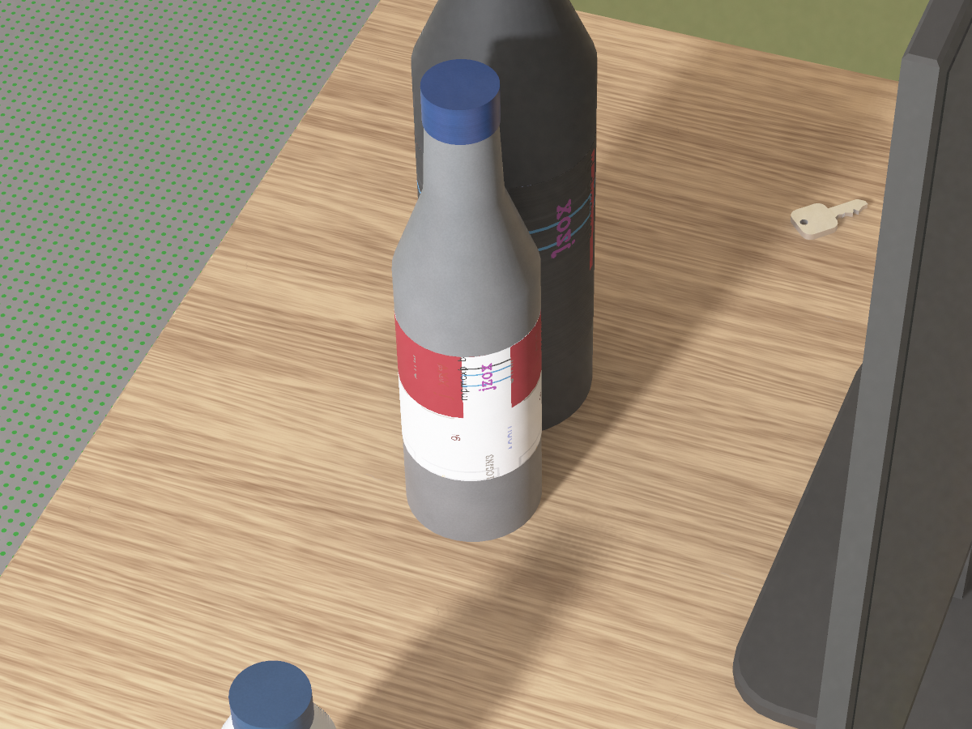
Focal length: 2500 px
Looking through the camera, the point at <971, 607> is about 1039 mm away.
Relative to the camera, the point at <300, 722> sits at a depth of 895 mm.
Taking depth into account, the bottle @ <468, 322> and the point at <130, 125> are 1462 mm apart.
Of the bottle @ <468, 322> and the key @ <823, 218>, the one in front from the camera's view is the bottle.
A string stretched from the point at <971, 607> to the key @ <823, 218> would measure 249 mm.
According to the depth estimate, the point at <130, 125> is 2393 mm from the camera.
